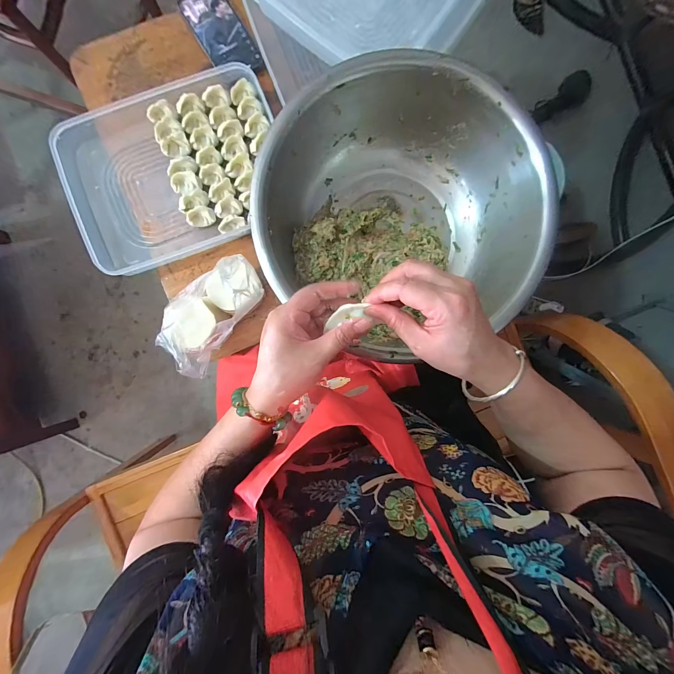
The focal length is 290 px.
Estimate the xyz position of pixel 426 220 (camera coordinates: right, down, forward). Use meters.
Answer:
(0.157, -0.203, 0.509)

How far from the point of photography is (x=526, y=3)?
109.2cm

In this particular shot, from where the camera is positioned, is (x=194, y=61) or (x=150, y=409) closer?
(x=194, y=61)

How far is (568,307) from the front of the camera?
1.254 m

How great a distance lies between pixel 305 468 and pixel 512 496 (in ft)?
0.551

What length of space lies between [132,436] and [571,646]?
122.8 centimetres

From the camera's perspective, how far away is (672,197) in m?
1.099

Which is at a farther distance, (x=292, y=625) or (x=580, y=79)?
(x=580, y=79)

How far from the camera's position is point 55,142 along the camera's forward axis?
46.3 centimetres

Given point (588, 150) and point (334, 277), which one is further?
point (588, 150)

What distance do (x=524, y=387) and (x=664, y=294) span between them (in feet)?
3.940

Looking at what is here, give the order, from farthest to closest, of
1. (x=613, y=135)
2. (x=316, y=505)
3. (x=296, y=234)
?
(x=613, y=135) > (x=296, y=234) > (x=316, y=505)

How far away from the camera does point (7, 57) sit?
998mm

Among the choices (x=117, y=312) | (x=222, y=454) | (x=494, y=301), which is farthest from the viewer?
(x=117, y=312)

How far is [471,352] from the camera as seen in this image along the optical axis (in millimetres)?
231

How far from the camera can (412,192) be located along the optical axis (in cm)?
50.2

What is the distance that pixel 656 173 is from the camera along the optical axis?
1.109 metres

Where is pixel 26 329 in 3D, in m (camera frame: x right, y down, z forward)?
(-0.991, -0.024, 0.933)

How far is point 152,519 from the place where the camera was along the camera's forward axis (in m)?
0.302

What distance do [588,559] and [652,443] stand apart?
43.1 centimetres

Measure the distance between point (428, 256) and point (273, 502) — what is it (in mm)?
392

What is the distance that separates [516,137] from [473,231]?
0.445ft

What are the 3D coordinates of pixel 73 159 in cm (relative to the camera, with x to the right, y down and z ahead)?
(-43.2, -29.1, 47.8)
